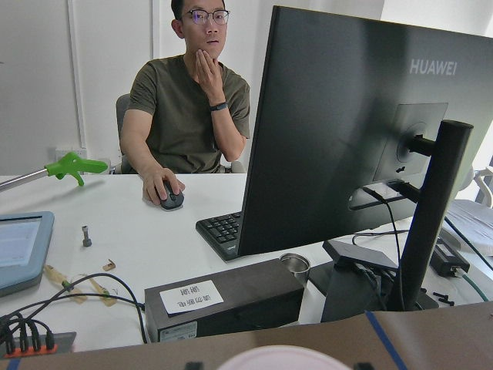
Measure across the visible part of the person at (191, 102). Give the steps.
True size ≈ 45.2 cm
Edge pixels: (125, 102), (249, 102)
Size in the image = 249 − 125 = 124 px
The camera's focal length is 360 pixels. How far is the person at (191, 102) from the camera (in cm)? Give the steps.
Distance from the camera = focal length × true size / size in the image = 360 × 45.2 / 124 = 131.2 cm
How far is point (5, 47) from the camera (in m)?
1.825
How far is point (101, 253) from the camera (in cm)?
68.1
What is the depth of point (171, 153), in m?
1.314
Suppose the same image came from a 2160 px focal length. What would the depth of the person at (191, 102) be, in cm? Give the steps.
Distance from the camera = focal length × true size / size in the image = 2160 × 45.2 / 124 = 787.4 cm
